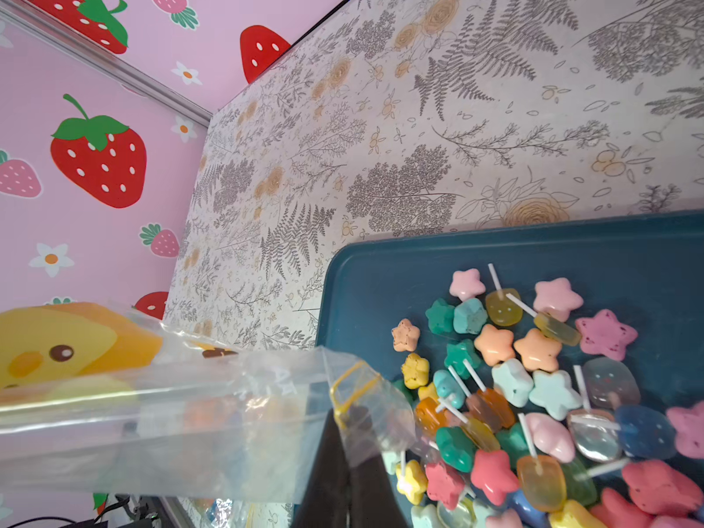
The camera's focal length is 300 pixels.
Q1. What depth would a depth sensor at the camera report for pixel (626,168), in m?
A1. approximately 0.179 m

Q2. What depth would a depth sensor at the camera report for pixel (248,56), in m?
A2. approximately 0.598 m

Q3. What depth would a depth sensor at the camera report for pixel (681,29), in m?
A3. approximately 0.175 m

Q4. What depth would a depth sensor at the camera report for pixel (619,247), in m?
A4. approximately 0.169 m

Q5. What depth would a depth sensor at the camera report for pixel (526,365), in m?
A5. approximately 0.177 m

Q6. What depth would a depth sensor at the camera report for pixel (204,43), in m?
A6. approximately 0.580 m

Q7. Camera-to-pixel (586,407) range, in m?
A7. approximately 0.157 m

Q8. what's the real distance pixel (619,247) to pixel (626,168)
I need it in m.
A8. approximately 0.048 m

